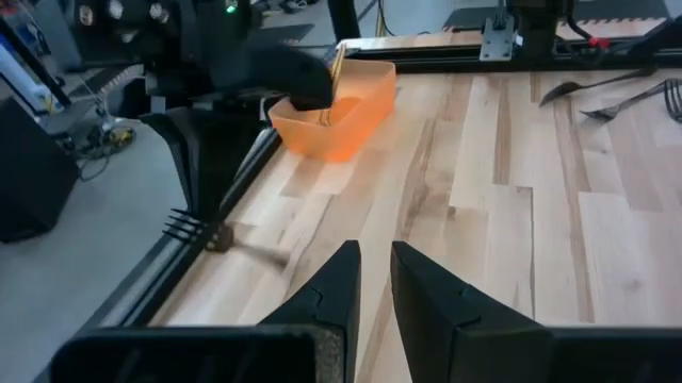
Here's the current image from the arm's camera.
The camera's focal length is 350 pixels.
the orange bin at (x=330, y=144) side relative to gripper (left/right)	left
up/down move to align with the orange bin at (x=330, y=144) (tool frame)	down 3.9 cm
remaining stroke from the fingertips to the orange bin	36.1 cm
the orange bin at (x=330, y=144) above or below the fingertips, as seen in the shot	above
